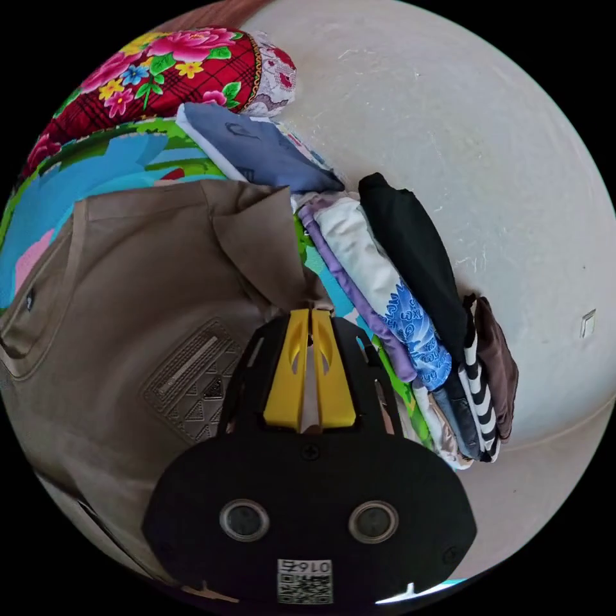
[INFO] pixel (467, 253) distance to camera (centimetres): 48.6
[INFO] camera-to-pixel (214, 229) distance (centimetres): 21.8
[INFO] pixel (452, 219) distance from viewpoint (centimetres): 46.1
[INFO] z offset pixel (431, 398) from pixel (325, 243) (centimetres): 5.4
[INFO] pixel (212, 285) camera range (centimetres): 20.4
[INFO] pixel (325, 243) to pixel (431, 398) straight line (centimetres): 47.3
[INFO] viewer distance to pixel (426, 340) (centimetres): 29.4
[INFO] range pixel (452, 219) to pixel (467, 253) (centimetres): 13.5
